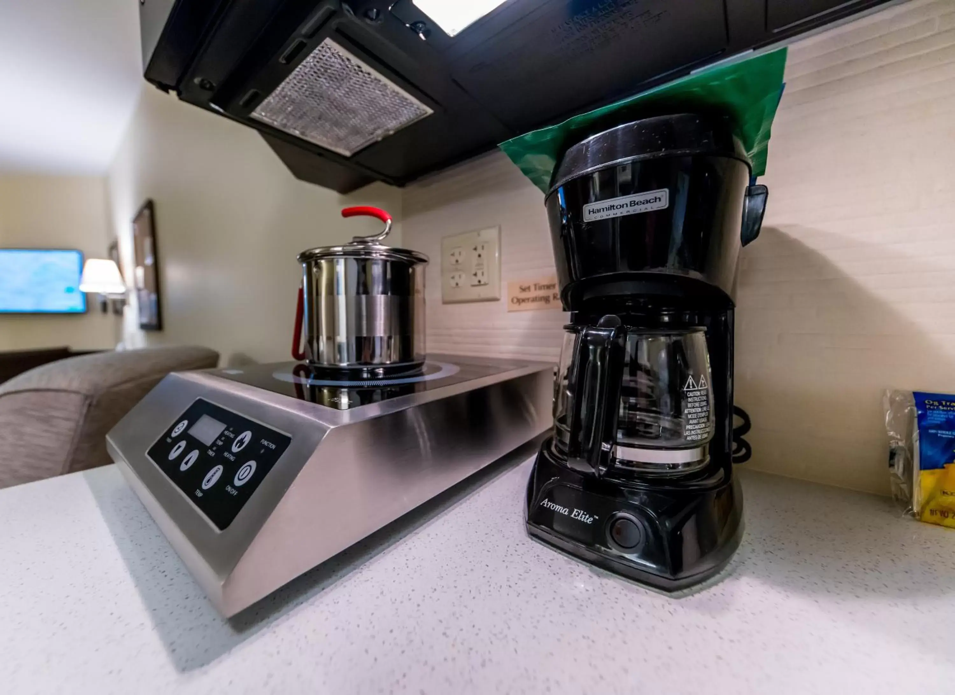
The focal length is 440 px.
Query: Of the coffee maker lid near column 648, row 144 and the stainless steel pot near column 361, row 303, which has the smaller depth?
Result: coffee maker lid
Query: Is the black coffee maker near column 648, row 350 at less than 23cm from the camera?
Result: No.
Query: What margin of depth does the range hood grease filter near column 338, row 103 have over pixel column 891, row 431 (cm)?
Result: 13.0
